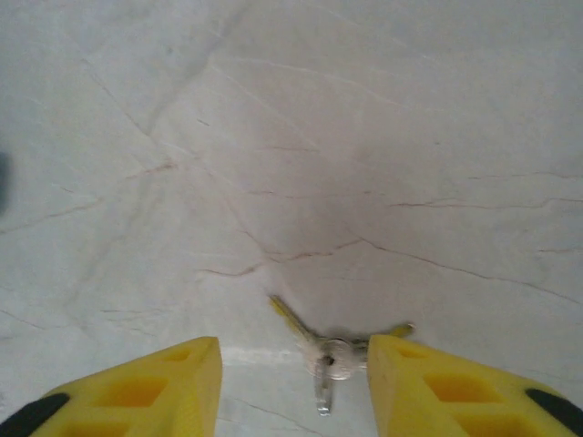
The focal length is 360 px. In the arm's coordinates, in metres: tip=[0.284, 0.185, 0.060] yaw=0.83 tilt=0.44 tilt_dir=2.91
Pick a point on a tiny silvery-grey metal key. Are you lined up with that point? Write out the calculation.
Tiny silvery-grey metal key: pixel (327, 358)
Where the gripper would land: (319, 300)
Error right in the image ≈ 0.002 m
Error up in the image ≈ -0.023 m
Image right, in the arm's axes = (cos(yaw), sin(yaw)) = (cos(0.83), sin(0.83)) = (0.675, 0.738)
Image up, in the arm's axes = (-sin(yaw), cos(yaw)) = (-0.738, 0.675)
Move = error right × image right + error up × image up = 0.002 × (0.675, 0.738) + (-0.023) × (-0.738, 0.675) = (0.018, -0.014) m
Goal = tip + move = (0.284, 0.185) + (0.018, -0.014) = (0.302, 0.171) m
Length of the move = √(0.018² + (-0.014)²) = 0.023 m
Lined up (within 0.02 m)? 0.023 ≥ 0.02, so no
